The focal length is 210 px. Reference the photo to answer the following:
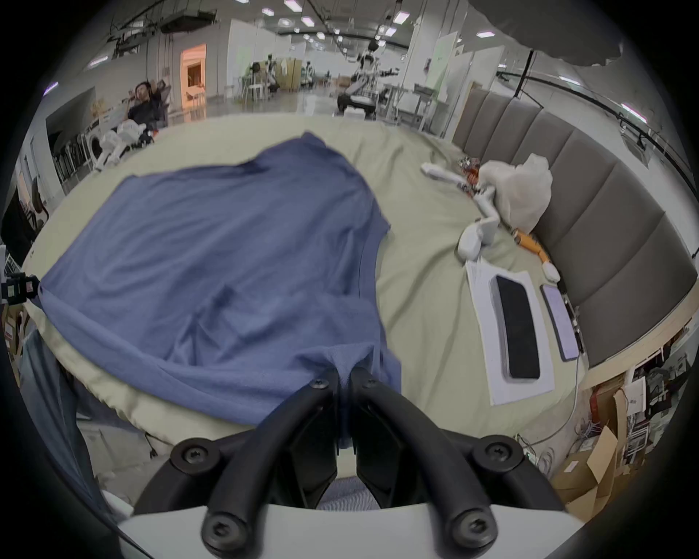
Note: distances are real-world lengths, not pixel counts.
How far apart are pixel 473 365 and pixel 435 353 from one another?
5.4 cm

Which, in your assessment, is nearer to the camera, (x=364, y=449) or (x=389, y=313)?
(x=364, y=449)

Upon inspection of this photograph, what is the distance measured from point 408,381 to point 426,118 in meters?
4.247

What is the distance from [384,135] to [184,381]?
33.01 inches

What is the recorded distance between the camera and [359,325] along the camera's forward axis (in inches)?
7.56

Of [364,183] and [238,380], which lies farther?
[364,183]

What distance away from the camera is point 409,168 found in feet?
1.508

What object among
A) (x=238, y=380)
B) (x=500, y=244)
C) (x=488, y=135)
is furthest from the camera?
(x=488, y=135)

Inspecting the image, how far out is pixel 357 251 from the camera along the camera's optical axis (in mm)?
254

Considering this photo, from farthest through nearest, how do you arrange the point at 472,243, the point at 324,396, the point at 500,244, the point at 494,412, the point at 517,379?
the point at 500,244 → the point at 472,243 → the point at 517,379 → the point at 494,412 → the point at 324,396

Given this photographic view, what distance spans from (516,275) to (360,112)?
3426 mm

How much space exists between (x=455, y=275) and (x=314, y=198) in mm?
246

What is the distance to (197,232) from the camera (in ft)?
0.775

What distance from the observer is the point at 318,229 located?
0.274m

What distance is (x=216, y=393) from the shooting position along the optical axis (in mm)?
135

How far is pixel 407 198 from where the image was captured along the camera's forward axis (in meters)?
0.365

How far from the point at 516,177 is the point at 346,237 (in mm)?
424

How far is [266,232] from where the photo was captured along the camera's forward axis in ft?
0.839

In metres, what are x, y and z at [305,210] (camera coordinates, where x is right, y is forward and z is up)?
(-0.066, 0.295, 0.104)

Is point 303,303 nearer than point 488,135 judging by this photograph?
Yes

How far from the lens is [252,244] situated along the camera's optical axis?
0.785ft

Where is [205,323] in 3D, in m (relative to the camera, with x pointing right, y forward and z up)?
(-0.143, 0.169, -0.043)

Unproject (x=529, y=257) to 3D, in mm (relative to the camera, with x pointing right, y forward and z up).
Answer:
(409, 355, 53)
